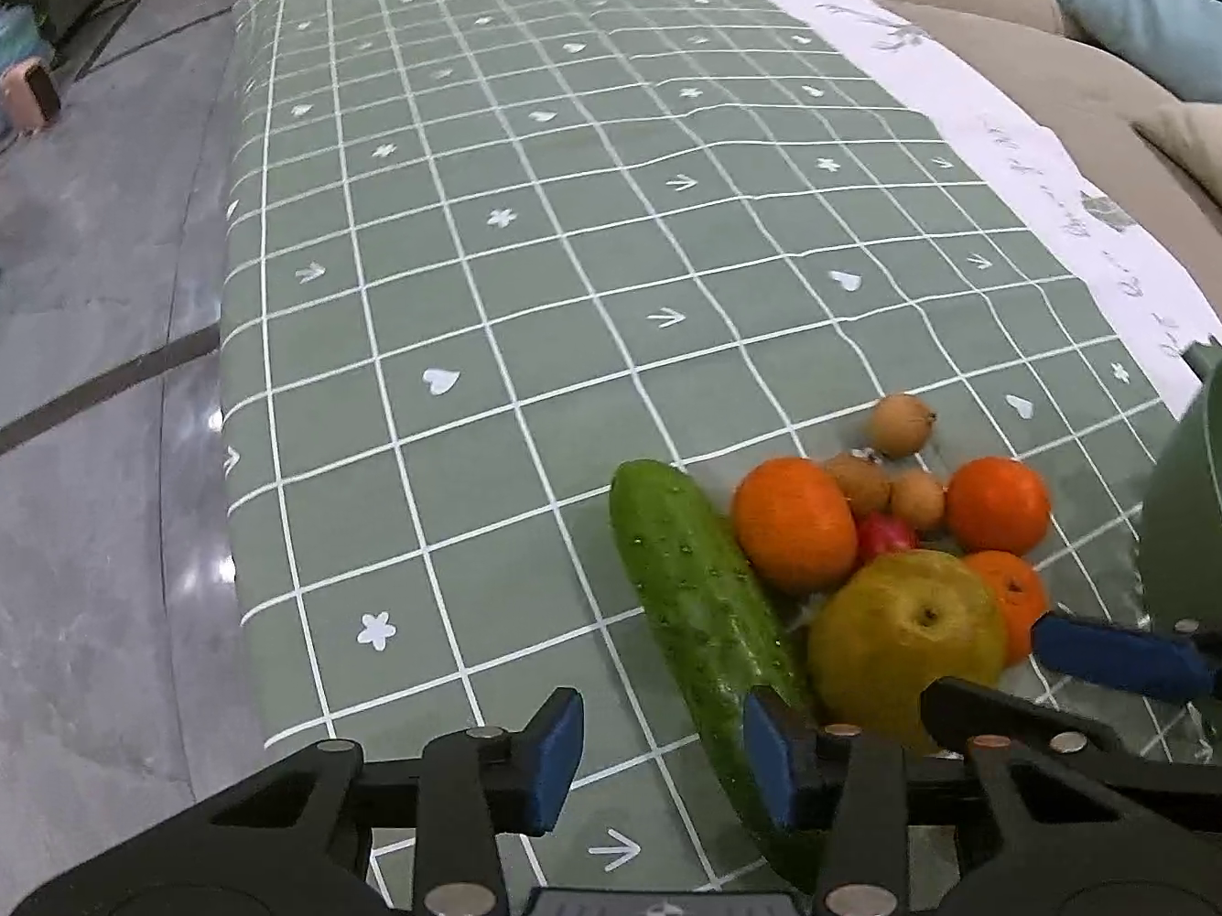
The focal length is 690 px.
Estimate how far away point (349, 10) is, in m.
0.426
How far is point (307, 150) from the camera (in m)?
0.326
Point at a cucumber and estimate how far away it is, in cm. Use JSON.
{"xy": [712, 621], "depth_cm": 19.9}
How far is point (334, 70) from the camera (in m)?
0.372
